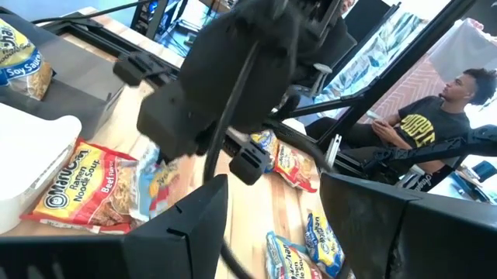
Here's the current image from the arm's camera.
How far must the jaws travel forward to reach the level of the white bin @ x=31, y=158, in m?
Roughly 0.142 m.
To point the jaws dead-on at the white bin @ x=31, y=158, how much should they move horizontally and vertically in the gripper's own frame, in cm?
Left: 24.2 cm, down: 5.0 cm.
